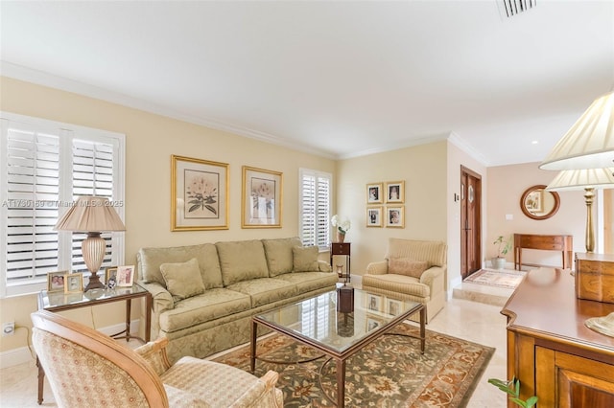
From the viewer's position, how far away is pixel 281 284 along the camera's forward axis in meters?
3.19

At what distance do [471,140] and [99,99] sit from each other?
200 inches

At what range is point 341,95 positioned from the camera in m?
2.79

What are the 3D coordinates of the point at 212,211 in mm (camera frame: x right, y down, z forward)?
(-1265, 96, 3611)

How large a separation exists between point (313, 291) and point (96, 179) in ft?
8.89

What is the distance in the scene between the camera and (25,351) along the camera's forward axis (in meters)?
2.36

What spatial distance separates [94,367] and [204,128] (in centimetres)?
315

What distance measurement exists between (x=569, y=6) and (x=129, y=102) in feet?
12.2

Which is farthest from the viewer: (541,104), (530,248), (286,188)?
(530,248)

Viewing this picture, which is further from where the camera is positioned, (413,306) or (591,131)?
(413,306)

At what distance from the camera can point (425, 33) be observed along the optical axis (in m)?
1.82

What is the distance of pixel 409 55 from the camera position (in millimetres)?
2070

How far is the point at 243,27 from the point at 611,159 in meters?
2.07

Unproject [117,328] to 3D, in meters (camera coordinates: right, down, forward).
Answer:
(-1.99, 1.32, 2.83)

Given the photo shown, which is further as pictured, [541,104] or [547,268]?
[541,104]

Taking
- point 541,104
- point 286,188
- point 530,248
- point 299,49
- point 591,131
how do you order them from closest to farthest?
point 591,131, point 299,49, point 541,104, point 286,188, point 530,248

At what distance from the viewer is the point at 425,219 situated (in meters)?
4.24

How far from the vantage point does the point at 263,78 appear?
2.45m

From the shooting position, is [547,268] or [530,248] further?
[530,248]

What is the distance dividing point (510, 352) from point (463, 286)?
407cm

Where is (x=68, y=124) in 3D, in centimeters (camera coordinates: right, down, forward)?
(-227, -75, 256)

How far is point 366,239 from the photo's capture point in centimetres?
497

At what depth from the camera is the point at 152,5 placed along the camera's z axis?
161 cm
